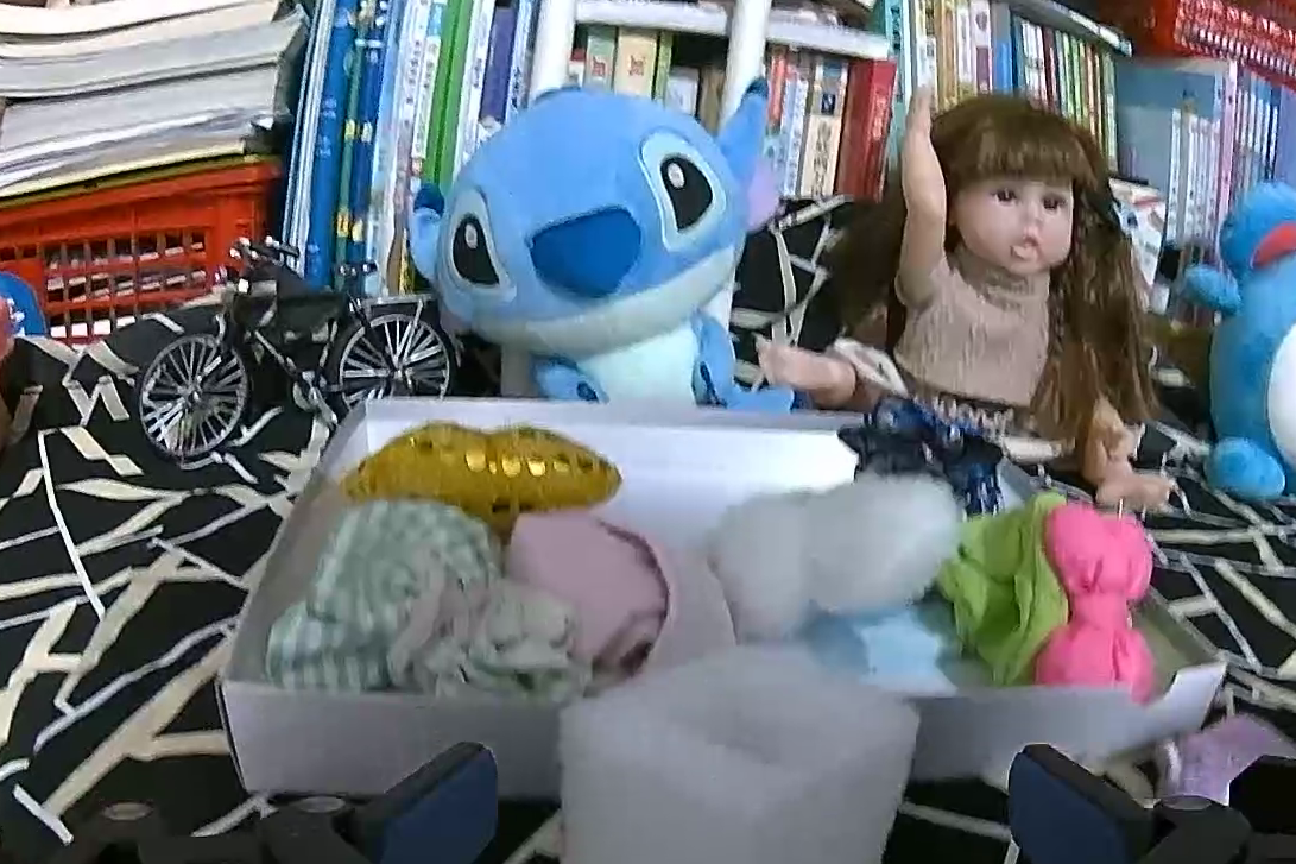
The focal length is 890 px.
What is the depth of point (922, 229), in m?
0.46
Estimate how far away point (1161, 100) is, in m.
0.61
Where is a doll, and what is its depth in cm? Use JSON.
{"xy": [988, 265], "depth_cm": 46.8}
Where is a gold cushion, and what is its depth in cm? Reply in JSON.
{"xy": [484, 471], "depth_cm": 25.9}
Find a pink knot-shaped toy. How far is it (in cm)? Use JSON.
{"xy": [1098, 600], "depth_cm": 24.9}
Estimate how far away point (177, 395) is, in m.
0.36
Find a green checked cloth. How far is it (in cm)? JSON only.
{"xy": [384, 600], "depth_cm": 21.4}
